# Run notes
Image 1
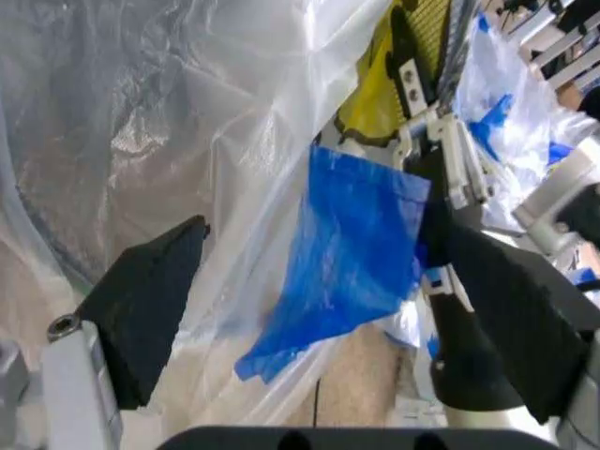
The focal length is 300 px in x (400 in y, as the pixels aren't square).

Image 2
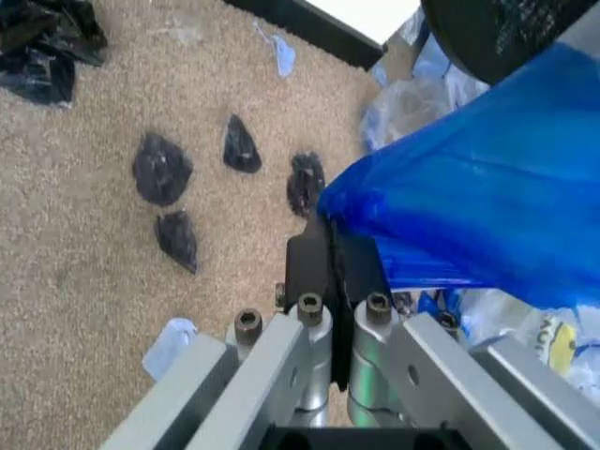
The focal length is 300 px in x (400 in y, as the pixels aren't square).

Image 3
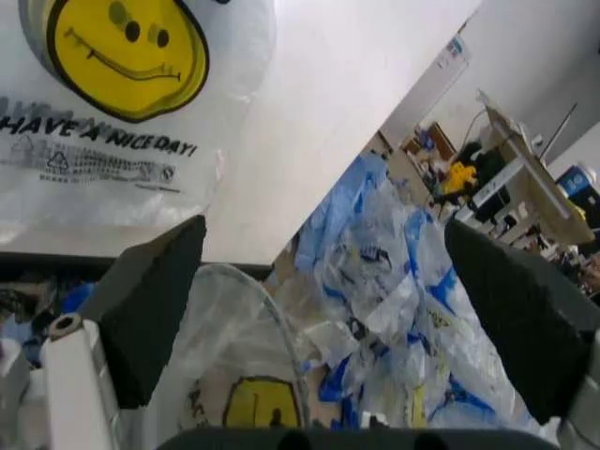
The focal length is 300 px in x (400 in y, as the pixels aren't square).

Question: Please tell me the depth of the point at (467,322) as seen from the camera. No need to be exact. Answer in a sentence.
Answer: From the viewpoint of this photo, the point at (467,322) is 35 inches away.

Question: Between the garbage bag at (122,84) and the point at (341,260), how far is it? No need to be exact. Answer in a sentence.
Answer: The straight-line distance between the point at (341,260) and the garbage bag at (122,84) is 28 inches.

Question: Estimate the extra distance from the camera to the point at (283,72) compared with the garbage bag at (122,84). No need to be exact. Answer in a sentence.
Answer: The depth of the point at (283,72) exceeds that of the garbage bag at (122,84) by 5 inches.

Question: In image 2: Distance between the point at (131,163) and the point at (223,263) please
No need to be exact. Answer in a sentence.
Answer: The distance separating the point at (131,163) and the point at (223,263) is roughly 5 inches.

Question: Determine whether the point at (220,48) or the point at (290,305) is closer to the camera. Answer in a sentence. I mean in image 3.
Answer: Comparing the point at (220,48) and the point at (290,305), the smaller distance from the camera belongs to the point at (220,48).

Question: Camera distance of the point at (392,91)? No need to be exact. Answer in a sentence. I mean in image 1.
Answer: Looking through the camera, the point at (392,91) is about 8 inches away.

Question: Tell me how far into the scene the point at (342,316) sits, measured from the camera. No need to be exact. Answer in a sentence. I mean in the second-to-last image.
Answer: The point at (342,316) has a depth from the camera of 4 inches.

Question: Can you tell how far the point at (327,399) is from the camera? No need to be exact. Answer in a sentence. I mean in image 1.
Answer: From where the picture was taken, the point at (327,399) is about 24 inches away.

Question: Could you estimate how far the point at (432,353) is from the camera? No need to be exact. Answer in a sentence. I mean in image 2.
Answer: Looking through the camera, the point at (432,353) is about 3 inches away.

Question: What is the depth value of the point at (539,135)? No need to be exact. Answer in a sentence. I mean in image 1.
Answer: Relative to the camera, the point at (539,135) sits at a depth of 27 inches.

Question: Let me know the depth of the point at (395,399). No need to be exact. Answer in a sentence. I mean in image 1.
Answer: In camera coordinates, the point at (395,399) has a depth of 27 inches.

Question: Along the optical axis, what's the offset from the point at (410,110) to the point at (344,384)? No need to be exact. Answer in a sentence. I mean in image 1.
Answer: The front-to-back separation from the point at (410,110) back to the point at (344,384) is 18 inches.

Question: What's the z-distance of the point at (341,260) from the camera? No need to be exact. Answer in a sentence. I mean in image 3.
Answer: From the lens, the point at (341,260) is about 36 inches away.

